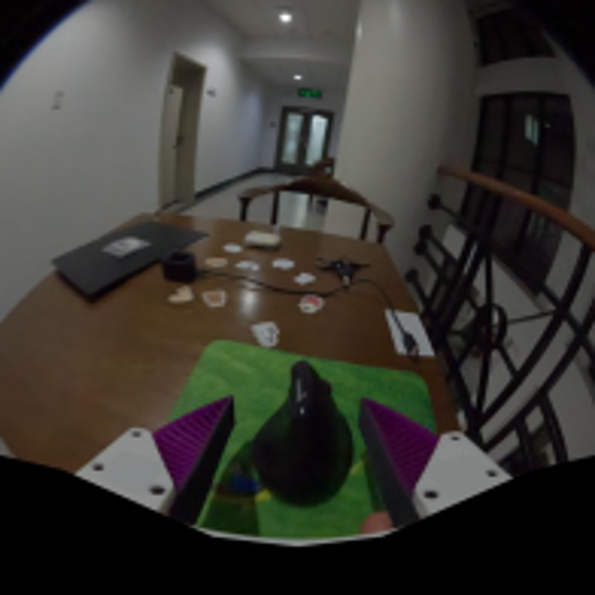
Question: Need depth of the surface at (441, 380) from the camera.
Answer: About 28.8 centimetres

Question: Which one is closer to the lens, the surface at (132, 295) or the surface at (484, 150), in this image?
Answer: The surface at (132, 295)

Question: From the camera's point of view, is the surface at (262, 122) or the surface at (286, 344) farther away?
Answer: The surface at (262, 122)

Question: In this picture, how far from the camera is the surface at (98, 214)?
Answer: About 167.9 centimetres

